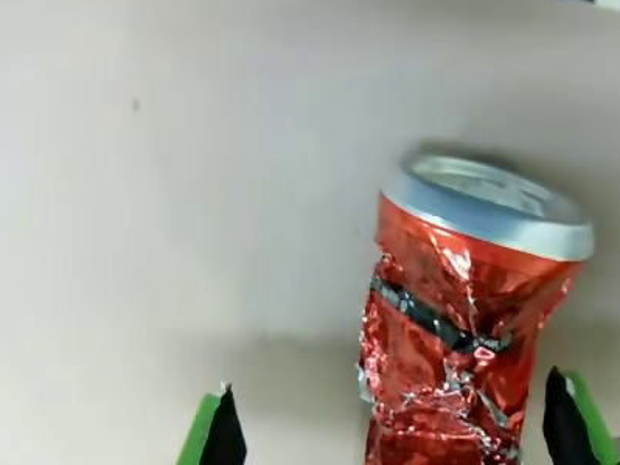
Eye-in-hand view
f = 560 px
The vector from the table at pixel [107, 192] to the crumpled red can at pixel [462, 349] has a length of 11.9 centimetres.
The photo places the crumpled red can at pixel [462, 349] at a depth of 11.7 centimetres.
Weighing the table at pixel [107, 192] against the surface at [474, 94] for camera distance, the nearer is the surface at [474, 94].
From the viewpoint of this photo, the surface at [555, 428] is 12.7 centimetres away.
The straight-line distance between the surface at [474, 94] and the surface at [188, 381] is 12.7 centimetres.
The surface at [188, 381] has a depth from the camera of 18.3 centimetres.
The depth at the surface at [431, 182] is 11.4 centimetres.
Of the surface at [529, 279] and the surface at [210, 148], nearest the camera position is the surface at [529, 279].
